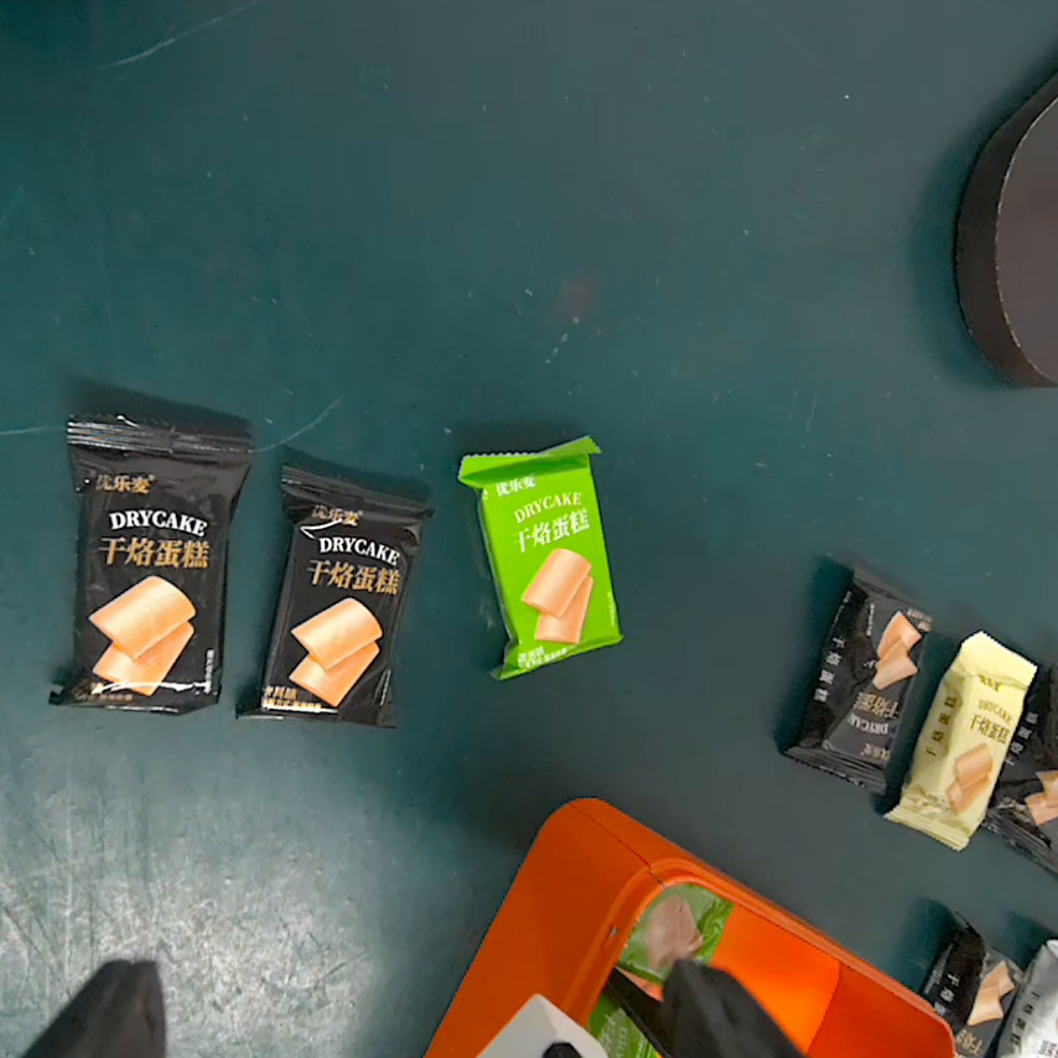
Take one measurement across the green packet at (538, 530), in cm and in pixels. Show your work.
True size ≈ 6.8 cm
Edge pixels: (526, 454), (559, 658)
Apparent size = sqrt((559 - 526)^2 + (658 - 454)^2) = 207 px
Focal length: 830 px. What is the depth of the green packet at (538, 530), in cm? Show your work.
Distance = focal length * true size / apparent size = 830 * 6.8 / 207 = 27.3 cm
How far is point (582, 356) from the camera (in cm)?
30.2
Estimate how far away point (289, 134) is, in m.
0.257
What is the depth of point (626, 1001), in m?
0.299
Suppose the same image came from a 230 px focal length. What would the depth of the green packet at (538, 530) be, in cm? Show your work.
Distance = focal length * true size / apparent size = 230 * 6.8 / 207 = 7.6 cm
